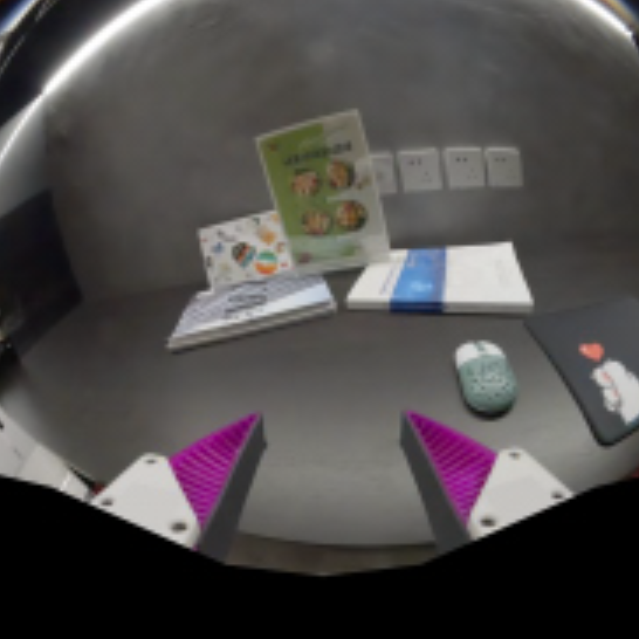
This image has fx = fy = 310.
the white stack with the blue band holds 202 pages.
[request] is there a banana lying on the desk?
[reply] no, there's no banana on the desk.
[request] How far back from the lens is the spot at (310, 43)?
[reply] 17.9 inches.
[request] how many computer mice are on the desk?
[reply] there's one computer mouse.
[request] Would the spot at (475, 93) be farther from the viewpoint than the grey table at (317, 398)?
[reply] Yes.
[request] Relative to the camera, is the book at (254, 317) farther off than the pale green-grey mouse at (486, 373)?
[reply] Yes.
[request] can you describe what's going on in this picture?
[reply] a gripper with two purple-lined fingers is reaching over a dark desk against a grey wall. on the desk there are some book-like stacks, a green sign with food pictures, a computer mouse and a dark mat with a cartoon character. a row of white sockets runs along the wall behind.
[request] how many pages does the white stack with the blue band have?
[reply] it has 202 pages.
